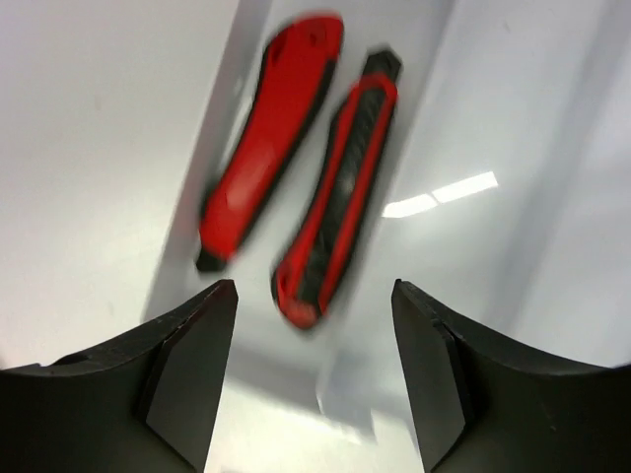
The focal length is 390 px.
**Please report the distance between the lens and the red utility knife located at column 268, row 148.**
approx. 203 mm

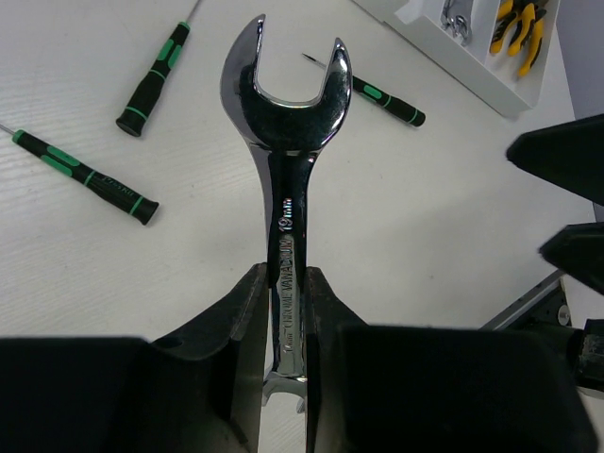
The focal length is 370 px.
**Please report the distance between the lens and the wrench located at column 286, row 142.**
approx. 111 mm

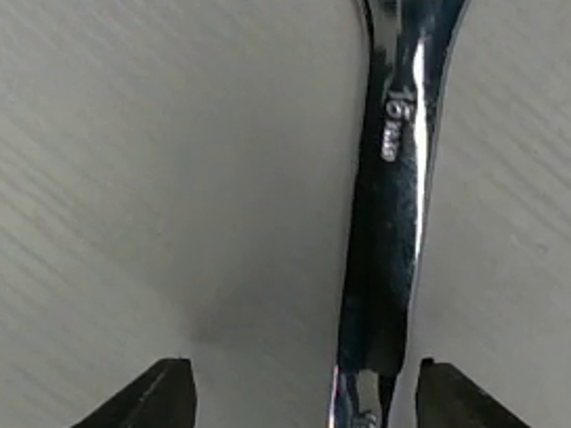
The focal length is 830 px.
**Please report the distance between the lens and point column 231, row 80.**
approx. 140 mm

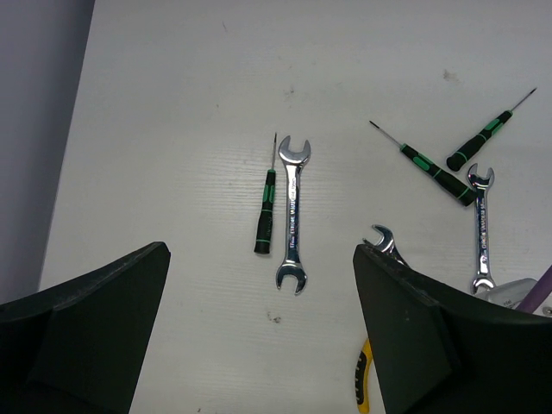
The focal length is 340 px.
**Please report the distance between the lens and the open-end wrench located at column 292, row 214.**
approx. 384 mm

